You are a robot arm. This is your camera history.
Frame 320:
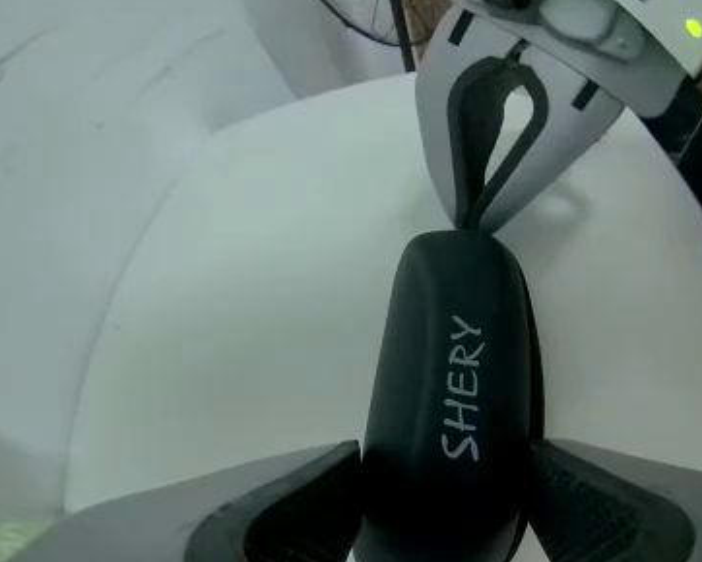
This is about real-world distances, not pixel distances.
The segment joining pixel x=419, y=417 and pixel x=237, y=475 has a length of 6.3 cm.
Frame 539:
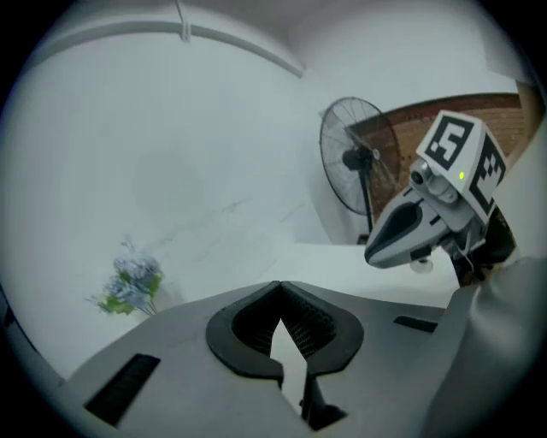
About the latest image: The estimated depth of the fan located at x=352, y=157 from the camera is 77.2 cm.
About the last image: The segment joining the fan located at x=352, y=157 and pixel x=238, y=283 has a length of 98.7 cm.
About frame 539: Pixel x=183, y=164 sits 33.9 cm from the camera.
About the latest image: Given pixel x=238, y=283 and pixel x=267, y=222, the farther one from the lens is pixel x=267, y=222.
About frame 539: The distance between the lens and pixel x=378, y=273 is 28.6 cm.
